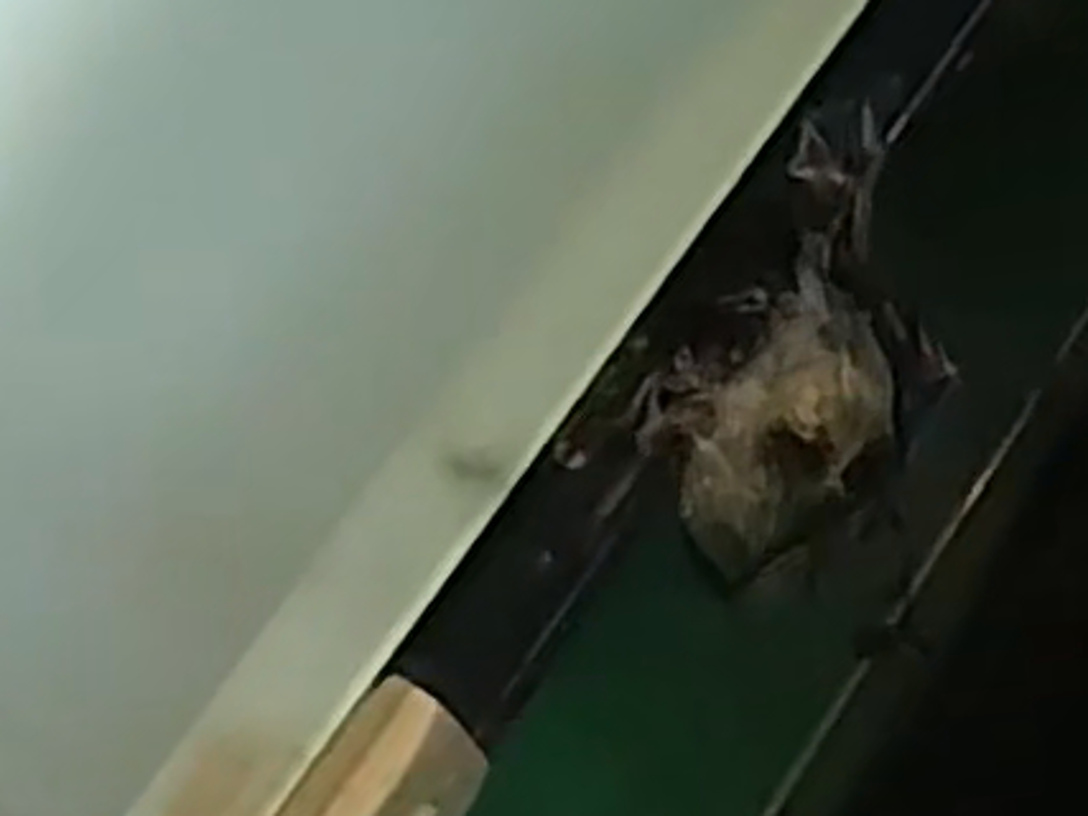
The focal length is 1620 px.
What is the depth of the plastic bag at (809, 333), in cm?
46.9
